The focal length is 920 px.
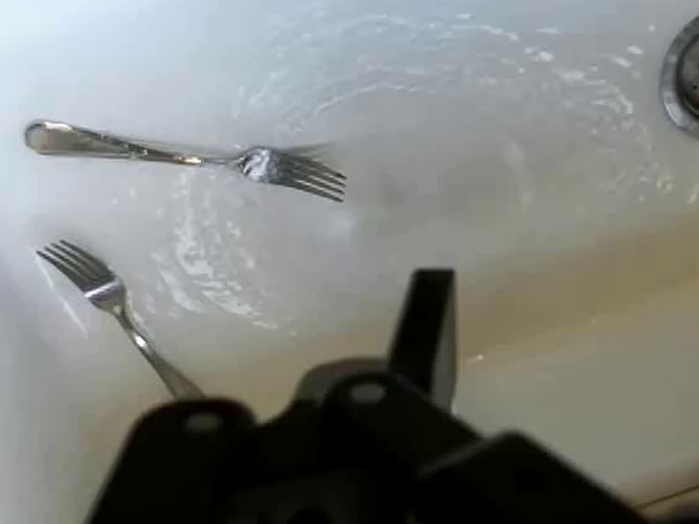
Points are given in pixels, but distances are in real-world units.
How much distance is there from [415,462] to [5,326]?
62.7 cm

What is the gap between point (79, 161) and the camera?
26.28 inches

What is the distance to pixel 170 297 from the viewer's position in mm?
725

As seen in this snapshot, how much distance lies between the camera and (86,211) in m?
0.687

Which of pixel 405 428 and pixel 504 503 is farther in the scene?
pixel 405 428

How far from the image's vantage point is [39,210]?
2.240 feet

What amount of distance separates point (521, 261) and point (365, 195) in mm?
138

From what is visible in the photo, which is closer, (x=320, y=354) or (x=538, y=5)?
(x=538, y=5)

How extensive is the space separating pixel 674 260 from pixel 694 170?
82 millimetres

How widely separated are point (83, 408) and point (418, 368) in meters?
0.660

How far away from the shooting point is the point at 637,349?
73.3 cm

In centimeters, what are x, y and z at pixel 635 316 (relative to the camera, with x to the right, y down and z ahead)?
(24.0, 4.7, 74.7)

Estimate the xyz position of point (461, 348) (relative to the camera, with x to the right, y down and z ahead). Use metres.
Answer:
(0.093, 0.072, 0.764)

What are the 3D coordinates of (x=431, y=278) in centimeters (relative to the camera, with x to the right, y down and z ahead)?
(1.3, 0.3, 15.0)

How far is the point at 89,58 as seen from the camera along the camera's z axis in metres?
0.632

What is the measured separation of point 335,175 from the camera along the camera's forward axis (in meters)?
0.681

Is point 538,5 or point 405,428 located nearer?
point 405,428

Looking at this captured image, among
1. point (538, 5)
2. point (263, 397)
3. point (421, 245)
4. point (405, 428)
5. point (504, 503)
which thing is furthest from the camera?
point (263, 397)

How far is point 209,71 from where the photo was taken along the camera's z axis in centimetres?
63.9

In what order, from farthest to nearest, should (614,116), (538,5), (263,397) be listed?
(263,397), (614,116), (538,5)

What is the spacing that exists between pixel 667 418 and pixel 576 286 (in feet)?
0.424

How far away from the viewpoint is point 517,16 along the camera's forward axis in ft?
2.047

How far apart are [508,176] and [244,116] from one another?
0.649ft
